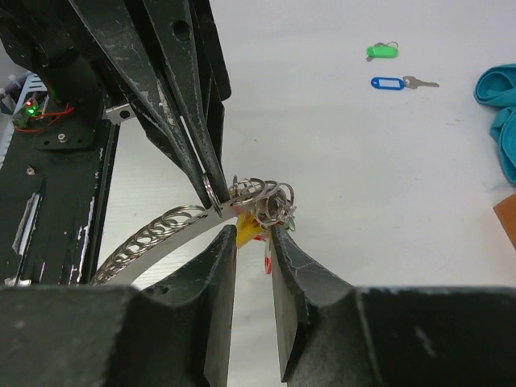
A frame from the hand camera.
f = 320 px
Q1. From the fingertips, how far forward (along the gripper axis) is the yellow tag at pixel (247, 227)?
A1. 0.4 inches

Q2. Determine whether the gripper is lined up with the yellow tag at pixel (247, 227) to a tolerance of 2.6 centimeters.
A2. Yes

